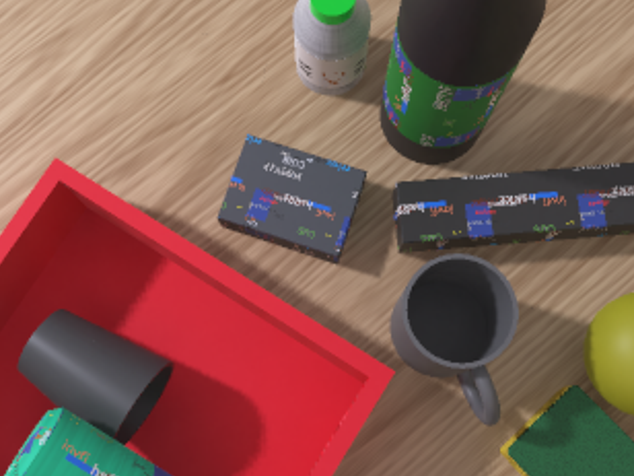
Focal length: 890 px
The distance of the surface at (628, 314) from the box @ (291, 198) is about 0.231 m.
In camera coordinates, the surface at (593, 328) has a depth of 0.583 m.
A string stretched from the bottle @ (470, 9) to the surface at (495, 301) would measure 0.210 m.
As the crow flies, the surface at (73, 361) to the surface at (593, 328) is 0.334 m.
